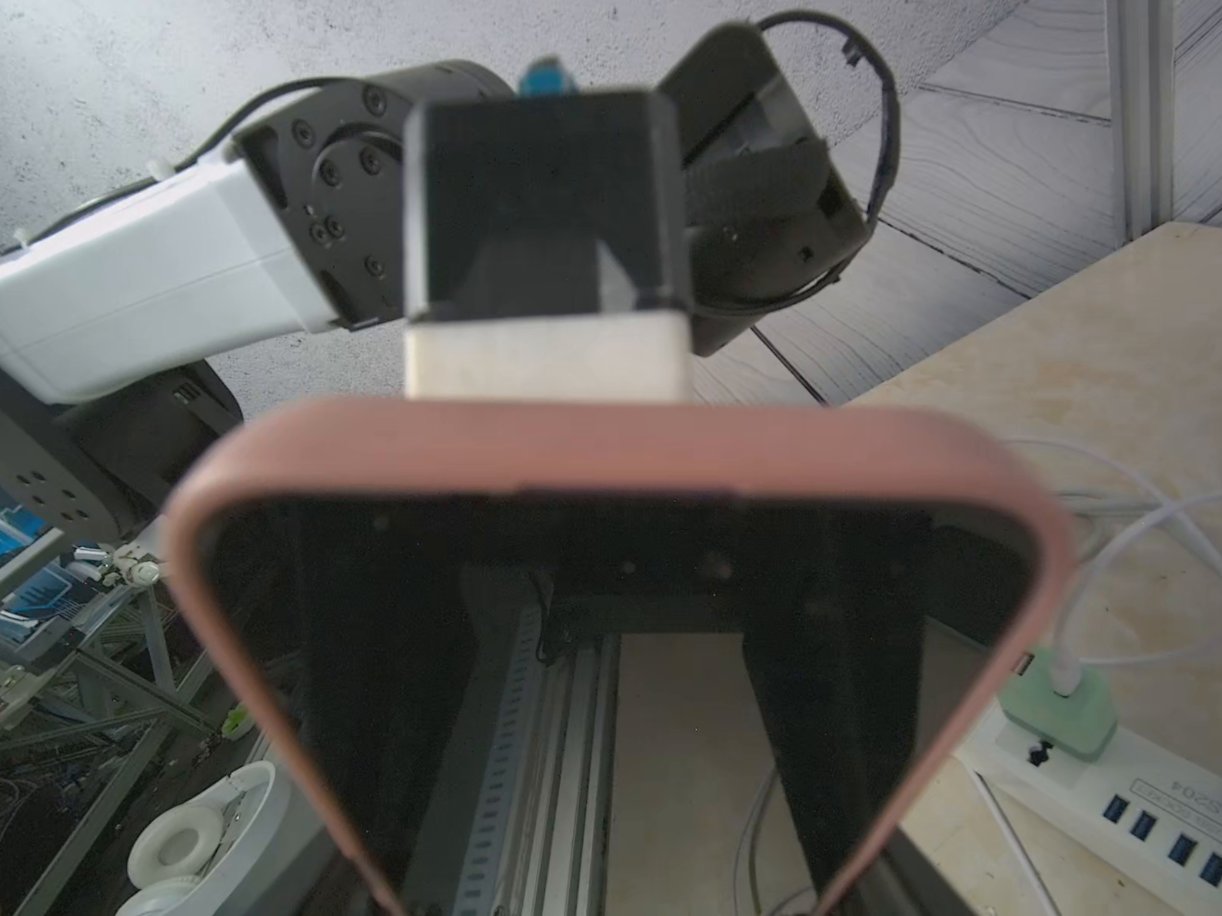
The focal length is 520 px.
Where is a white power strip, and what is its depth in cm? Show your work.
Position in the image: (1140, 805)
Edges: (1096, 853), (1165, 750)
Span in the image = √((1165 - 1096)² + (853 - 750)²) = 124 px
True span ≈ 5.4 cm
Depth = focal length × true span / span in the image = 520 × 5.4 / 124 = 22.6 cm
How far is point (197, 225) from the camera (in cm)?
17.9
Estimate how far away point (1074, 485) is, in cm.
37.1
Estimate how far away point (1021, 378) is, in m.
0.46
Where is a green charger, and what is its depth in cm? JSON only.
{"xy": [1073, 721], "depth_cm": 22.9}
